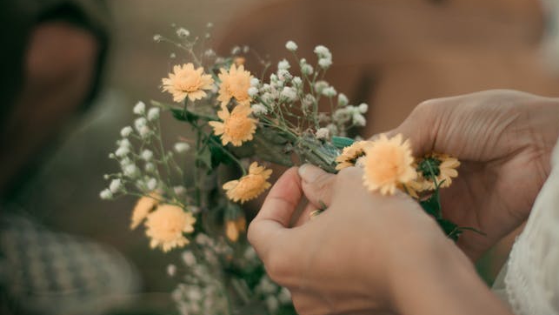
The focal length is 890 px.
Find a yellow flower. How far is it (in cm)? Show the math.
Location: (388, 164)
Opposite edges: (381, 193), (397, 134)
Span in the image = sqrt((397 - 381)^2 + (193 - 134)^2) = 61 px
Actual span ≈ 3.3 cm
Distance from the camera = focal length * actual span / span in the image = 890 * 3.3 / 61 = 48.1 cm
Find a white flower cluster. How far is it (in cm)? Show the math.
Location: (305, 97)
Opposite edges: (253, 78), (366, 122)
Span in the image = sqrt((366 - 253)^2 + (122 - 78)^2) = 121 px
Actual span ≈ 7.6 cm
Distance from the camera = focal length * actual span / span in the image = 890 * 7.6 / 121 = 55.9 cm
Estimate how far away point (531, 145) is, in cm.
58.4
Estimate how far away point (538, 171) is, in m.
0.584
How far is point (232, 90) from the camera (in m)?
0.531
